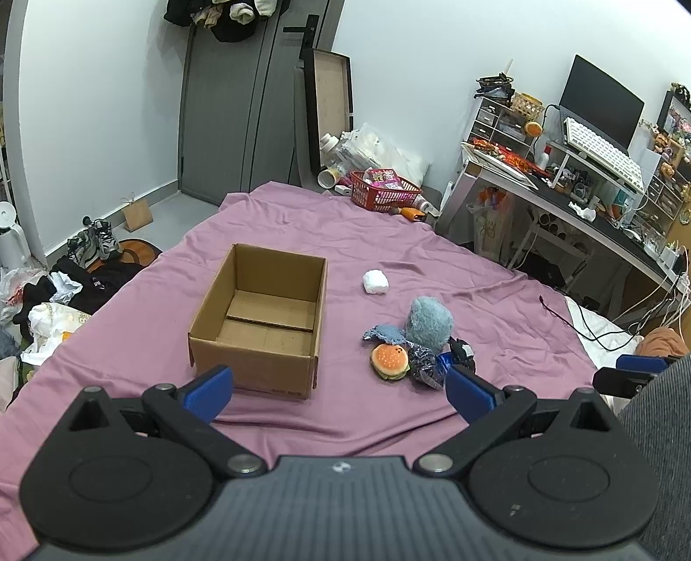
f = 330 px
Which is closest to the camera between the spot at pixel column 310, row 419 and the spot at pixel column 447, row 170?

The spot at pixel column 310, row 419.

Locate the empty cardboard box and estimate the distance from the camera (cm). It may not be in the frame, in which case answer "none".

column 260, row 317, 51 centimetres

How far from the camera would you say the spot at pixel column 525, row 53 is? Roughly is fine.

Roughly 84 centimetres.

